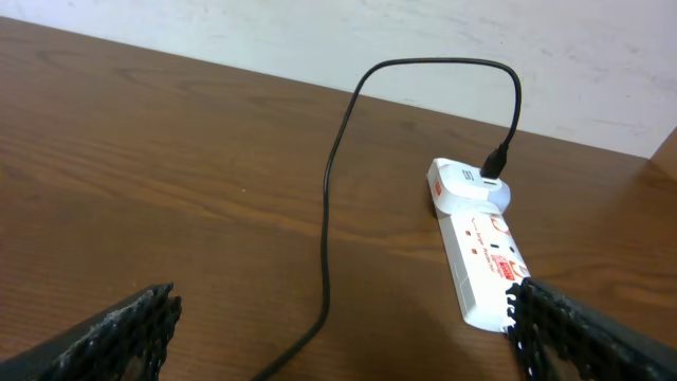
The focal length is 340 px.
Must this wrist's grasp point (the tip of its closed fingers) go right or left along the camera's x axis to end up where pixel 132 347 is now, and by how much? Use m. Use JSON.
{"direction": "left", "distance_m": 0.046}

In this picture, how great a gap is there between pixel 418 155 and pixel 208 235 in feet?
0.95

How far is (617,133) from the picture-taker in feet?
1.95

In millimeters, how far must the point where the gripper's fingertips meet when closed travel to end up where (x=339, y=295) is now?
176

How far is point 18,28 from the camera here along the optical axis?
1.829ft

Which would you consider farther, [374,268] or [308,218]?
[308,218]

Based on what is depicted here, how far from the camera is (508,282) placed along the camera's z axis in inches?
10.62

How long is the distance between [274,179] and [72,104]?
27.3 cm

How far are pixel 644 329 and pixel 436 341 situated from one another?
0.20 metres

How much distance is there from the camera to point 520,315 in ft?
0.28

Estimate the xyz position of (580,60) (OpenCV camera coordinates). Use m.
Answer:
(0.383, -0.199, 0.531)

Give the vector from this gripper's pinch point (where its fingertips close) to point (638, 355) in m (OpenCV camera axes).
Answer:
(0.051, -0.007, -0.038)

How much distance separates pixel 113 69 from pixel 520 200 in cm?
59.3

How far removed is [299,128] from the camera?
18.09 inches

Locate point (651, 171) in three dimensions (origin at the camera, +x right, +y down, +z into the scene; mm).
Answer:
(528, -27, 568)

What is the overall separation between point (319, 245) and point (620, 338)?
25.2 centimetres

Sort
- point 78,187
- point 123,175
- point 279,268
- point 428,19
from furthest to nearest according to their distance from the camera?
1. point 428,19
2. point 123,175
3. point 78,187
4. point 279,268

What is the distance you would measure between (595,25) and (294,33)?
0.45 metres

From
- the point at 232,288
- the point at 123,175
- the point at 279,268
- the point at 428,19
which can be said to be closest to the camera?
the point at 232,288

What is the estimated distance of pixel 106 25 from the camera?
560mm

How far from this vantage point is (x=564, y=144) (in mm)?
593

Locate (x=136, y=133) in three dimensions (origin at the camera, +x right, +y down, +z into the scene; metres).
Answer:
(-0.224, -0.061, 0.385)

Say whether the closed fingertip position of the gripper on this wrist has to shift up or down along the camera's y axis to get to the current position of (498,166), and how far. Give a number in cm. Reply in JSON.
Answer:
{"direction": "up", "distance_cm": 5.5}

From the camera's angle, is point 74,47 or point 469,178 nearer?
point 469,178

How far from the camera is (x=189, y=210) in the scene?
30.8 cm

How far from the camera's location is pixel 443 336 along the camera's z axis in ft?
0.83
